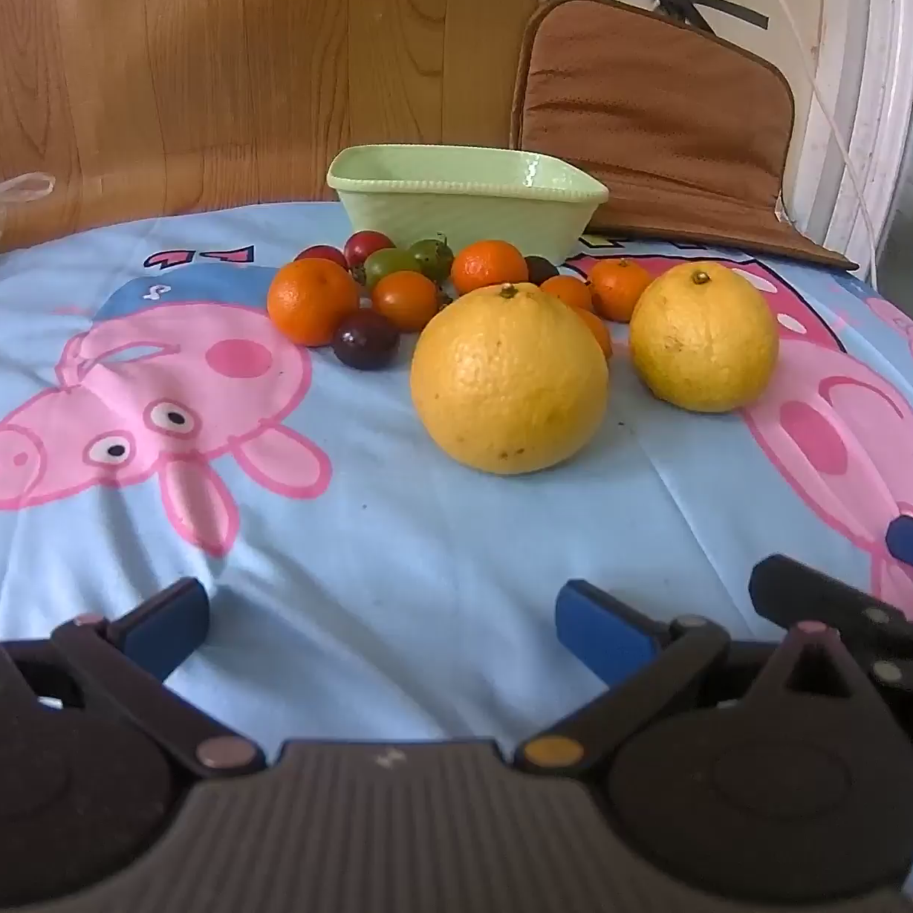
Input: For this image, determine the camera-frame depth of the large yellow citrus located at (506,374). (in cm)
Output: 15.6 centimetres
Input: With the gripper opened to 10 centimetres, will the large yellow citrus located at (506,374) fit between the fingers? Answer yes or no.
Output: yes
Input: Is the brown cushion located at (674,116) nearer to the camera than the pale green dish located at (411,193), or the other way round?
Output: the pale green dish
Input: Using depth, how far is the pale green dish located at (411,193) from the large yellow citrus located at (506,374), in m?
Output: 0.176 metres
